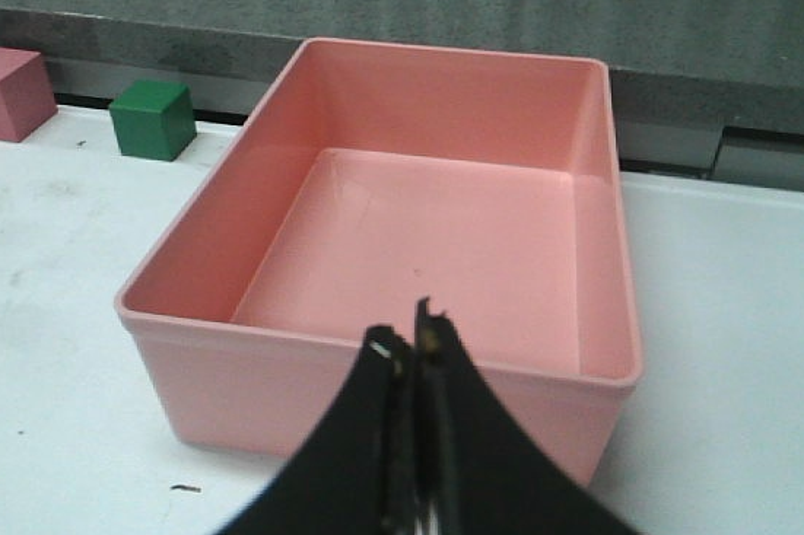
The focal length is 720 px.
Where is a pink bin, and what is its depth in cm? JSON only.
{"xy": [394, 175], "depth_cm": 58.9}
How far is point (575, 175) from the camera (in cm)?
57.9
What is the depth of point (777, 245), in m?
0.528
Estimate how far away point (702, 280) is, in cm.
49.7
